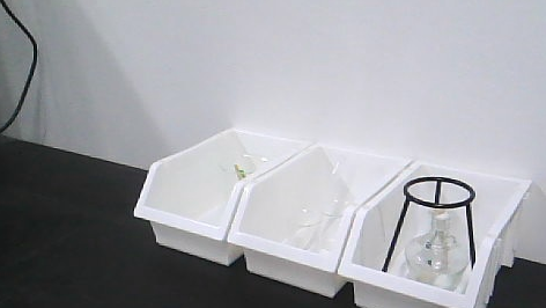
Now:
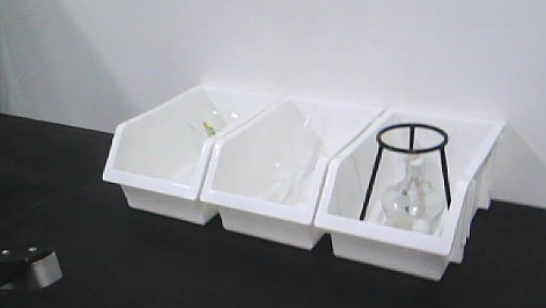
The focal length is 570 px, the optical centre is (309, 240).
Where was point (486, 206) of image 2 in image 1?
[509, 264]
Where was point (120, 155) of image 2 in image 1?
[153, 193]
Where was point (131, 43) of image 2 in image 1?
[169, 85]
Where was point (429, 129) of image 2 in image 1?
[456, 183]
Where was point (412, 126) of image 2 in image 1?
[439, 180]
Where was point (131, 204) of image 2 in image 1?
[159, 241]
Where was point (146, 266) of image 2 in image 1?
[169, 304]
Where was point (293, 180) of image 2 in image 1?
[317, 225]
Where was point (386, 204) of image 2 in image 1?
[410, 256]
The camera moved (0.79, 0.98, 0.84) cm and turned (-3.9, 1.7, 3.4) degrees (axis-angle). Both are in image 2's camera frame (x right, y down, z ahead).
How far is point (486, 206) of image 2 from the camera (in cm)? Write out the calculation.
Match in image 1: (509, 264)
Lens distortion: small
With the camera's turn undone = (509, 264) rotated by (3.9, -1.7, -3.4) degrees = (490, 214)
Parallax in y = 214 - 206 = 8 px, too small to triangulate
Depth ≈ 75.6 cm
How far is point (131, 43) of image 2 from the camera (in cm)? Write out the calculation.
Match in image 1: (169, 85)
Lens distortion: small
With the camera's turn undone = (169, 85) rotated by (3.9, -1.7, -3.4) degrees = (137, 50)
Parallax in y = 50 - 43 = 7 px, too small to triangulate
Depth ≈ 93.4 cm
